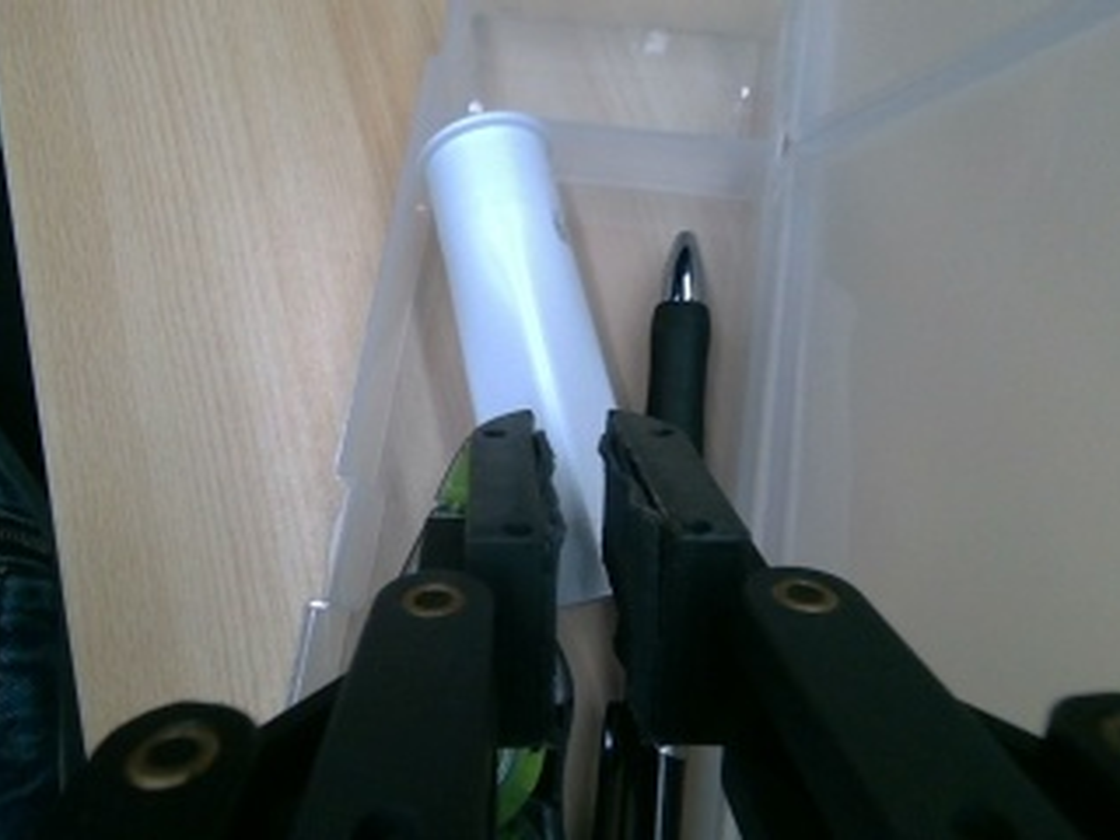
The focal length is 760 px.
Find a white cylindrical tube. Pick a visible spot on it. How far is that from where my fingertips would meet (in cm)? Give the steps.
Where the fingertips would meet: at (566, 463), depth ≈ 11.2 cm
White cylindrical tube: at (530, 341), depth ≈ 12.5 cm
Forward = object depth - fingertip depth = 12.5 - 11.2 = 1.3 cm
Right of the fingertips ≈ -0.5 cm
Down from the fingertips ≈ -1.9 cm
Total distance = √(forward² + right² + down²) = √(1.3² + (-0.5)² + (-1.9)²) = 2.4 cm
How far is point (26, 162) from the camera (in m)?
0.18
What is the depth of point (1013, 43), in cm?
16.6
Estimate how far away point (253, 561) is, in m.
0.15
